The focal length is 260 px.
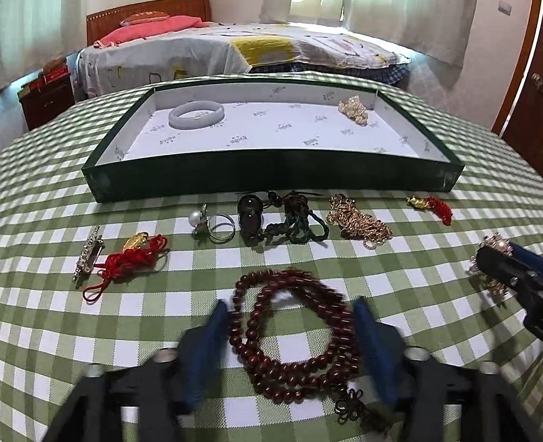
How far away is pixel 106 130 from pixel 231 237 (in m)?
0.272

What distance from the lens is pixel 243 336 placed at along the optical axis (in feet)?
0.382

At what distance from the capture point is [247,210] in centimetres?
16.2

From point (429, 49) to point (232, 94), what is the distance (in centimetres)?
163.8

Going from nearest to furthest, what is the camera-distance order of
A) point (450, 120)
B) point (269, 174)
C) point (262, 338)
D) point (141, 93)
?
point (262, 338), point (269, 174), point (141, 93), point (450, 120)

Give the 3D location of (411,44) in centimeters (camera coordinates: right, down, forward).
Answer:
(87.0, -117.3, 120.8)

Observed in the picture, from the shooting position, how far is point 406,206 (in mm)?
195

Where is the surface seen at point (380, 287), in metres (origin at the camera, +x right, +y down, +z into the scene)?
(0.064, 0.039, 0.139)

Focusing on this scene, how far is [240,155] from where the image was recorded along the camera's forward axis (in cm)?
16.9

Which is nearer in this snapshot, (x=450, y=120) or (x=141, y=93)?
(x=141, y=93)

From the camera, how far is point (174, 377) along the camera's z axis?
0.069m

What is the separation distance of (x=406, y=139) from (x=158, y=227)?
291 millimetres

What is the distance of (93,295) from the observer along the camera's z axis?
12.4 centimetres

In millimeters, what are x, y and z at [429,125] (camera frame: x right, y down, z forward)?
(268, -172, 364)

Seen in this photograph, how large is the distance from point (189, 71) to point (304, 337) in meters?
0.774

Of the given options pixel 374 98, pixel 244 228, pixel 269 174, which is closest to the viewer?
pixel 244 228

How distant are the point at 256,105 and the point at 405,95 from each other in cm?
47.3

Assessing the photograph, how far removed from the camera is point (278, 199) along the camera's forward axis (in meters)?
0.184

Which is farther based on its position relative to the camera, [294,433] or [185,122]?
[185,122]

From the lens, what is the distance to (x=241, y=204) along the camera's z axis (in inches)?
6.51

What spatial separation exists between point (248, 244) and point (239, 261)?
1.4 cm

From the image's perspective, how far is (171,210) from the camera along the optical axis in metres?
0.177

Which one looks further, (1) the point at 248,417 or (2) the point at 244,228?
(2) the point at 244,228
